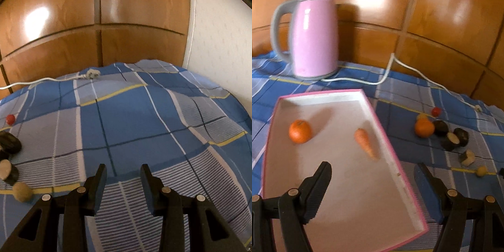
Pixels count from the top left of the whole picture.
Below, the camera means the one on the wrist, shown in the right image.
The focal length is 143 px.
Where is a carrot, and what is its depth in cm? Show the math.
Location: (366, 143)
Opposite edges: (358, 128), (367, 154)
Size in the image = sqrt((367 - 358)^2 + (154 - 128)^2) = 28 px
True size: about 4.6 cm
Depth = focal length * true size / size in the image = 143 * 4.6 / 28 = 23.5 cm
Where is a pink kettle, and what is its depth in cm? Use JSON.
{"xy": [314, 35], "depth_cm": 28.8}
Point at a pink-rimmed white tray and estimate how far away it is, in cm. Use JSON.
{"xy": [383, 136], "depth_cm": 22.9}
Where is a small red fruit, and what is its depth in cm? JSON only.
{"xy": [436, 111], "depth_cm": 35.4}
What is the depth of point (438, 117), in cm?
36.2
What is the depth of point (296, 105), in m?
0.281
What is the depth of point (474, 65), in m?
0.438
